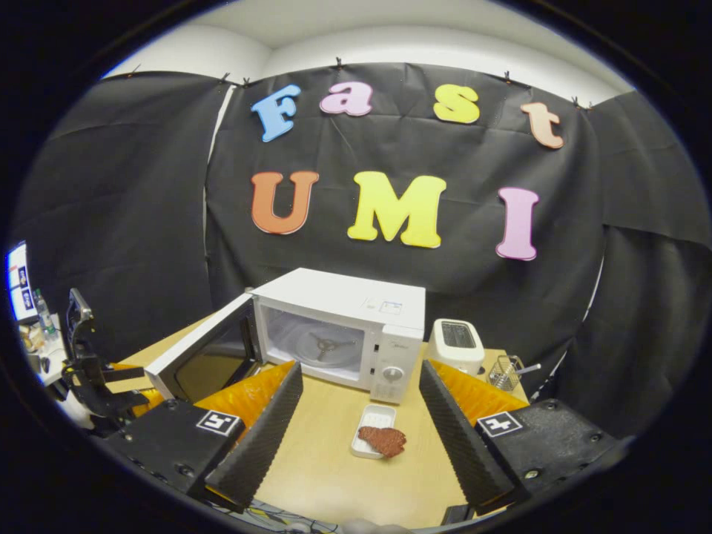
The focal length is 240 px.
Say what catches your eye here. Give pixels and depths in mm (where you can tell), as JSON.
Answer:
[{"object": "microwave", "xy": [345, 326]}, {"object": "food", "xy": [383, 440], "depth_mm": 328}]

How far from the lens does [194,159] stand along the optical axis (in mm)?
870

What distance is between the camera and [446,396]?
95mm

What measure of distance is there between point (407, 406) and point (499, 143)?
1.12 meters

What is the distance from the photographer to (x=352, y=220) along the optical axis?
0.93 metres

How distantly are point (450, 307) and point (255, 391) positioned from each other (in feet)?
2.96

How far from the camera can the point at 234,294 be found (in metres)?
1.11

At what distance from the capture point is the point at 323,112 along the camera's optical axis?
33.67 inches

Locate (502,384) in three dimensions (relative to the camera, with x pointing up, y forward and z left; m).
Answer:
(-0.365, 0.488, -0.406)

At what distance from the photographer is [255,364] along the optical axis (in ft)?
1.77

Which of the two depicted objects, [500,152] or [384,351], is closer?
[384,351]

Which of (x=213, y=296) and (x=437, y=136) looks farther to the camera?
(x=213, y=296)

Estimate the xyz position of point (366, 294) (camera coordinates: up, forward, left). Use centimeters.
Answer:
(-8.1, 62.0, -2.8)

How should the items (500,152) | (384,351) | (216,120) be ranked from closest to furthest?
(384,351), (500,152), (216,120)

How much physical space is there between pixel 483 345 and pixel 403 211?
0.72 metres

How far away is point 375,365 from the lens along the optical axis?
488 millimetres

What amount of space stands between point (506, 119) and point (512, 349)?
1.16 metres

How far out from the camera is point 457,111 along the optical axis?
0.75 meters
